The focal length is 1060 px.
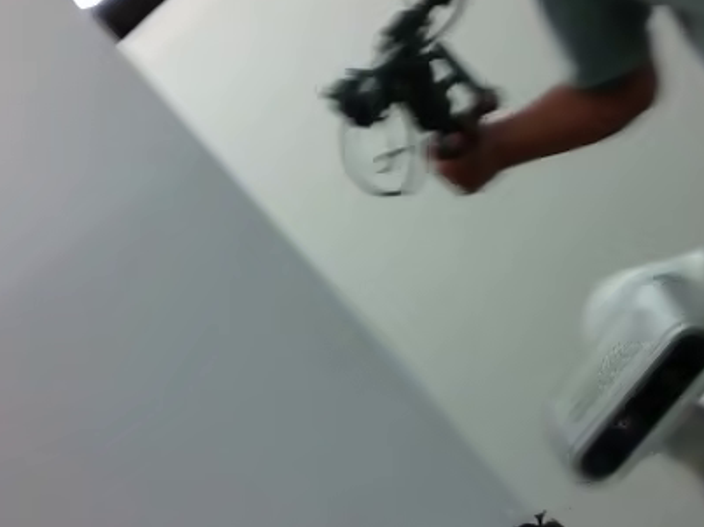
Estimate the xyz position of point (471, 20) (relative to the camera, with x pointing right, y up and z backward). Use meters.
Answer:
(0.311, 0.635, -2.801)

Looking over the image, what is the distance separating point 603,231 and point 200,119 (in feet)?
3.632

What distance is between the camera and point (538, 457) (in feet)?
7.855

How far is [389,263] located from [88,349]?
5.900ft

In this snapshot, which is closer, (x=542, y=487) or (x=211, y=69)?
(x=542, y=487)

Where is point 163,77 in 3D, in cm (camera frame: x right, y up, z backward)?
(-52.8, 52.2, -297.5)

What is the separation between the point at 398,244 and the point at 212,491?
6.059 feet

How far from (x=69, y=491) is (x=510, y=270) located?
1.842 m

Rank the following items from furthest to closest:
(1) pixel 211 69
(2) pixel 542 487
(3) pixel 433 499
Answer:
(1) pixel 211 69 → (2) pixel 542 487 → (3) pixel 433 499

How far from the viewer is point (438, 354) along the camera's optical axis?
2507 mm

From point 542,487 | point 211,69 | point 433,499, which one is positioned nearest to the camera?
point 433,499

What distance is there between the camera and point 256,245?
33.07 inches

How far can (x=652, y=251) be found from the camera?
8.219ft

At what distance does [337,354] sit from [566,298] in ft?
5.785

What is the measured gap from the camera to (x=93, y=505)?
79.6 cm

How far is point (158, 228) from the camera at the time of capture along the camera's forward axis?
0.852 m

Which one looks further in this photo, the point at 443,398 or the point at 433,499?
the point at 443,398

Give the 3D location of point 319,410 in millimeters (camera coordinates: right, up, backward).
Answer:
(-24, -111, -800)

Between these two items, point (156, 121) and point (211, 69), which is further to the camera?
point (211, 69)

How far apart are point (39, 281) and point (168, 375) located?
0.135m

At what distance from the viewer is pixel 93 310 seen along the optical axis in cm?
83.7

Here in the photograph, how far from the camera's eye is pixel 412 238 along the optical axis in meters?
2.609

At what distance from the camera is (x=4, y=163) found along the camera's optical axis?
0.880 meters
